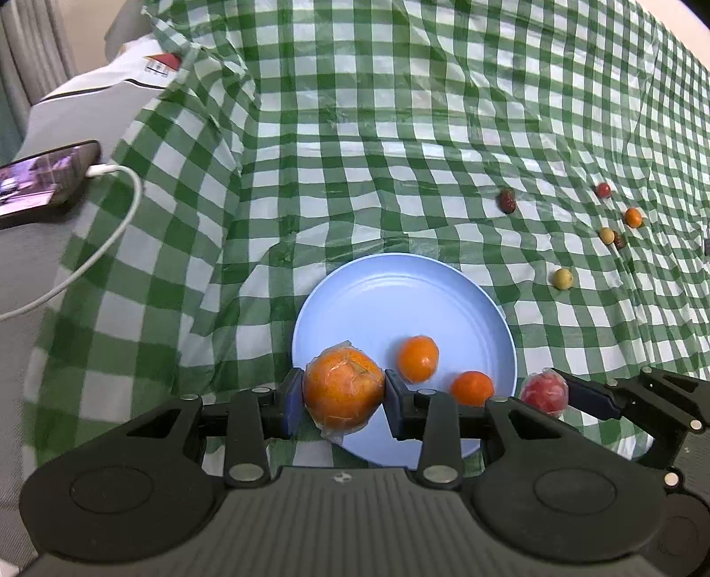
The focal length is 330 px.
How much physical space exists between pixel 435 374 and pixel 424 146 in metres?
0.354

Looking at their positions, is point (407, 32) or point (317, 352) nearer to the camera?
point (317, 352)

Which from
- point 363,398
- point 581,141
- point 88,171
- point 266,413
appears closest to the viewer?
point 266,413

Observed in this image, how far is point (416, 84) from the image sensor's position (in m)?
0.451

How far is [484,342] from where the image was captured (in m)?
0.295

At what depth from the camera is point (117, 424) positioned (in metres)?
0.144

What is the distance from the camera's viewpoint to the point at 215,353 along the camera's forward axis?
10.49 inches

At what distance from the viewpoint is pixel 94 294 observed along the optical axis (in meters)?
0.175

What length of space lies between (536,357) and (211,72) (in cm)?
48.6

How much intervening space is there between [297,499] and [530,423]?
2.66 inches

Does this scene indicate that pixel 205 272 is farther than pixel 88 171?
Yes

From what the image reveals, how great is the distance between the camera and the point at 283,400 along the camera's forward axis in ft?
0.333

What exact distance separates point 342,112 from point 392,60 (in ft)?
0.407

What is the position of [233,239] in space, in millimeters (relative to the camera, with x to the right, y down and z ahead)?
(-122, -62, 342)

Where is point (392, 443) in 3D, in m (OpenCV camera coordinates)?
(0.038, 0.119, 0.245)

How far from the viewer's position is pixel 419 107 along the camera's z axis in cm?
46.9

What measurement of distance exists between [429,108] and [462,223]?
23.9 centimetres

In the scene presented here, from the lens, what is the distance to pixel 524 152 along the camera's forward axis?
480 millimetres

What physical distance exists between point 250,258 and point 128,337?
0.540ft

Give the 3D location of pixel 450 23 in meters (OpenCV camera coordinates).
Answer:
(0.178, -0.462, 0.397)

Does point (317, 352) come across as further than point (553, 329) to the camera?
No

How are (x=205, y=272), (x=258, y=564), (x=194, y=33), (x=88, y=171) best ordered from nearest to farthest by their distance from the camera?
(x=258, y=564) < (x=88, y=171) < (x=205, y=272) < (x=194, y=33)

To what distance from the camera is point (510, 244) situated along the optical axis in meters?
0.374
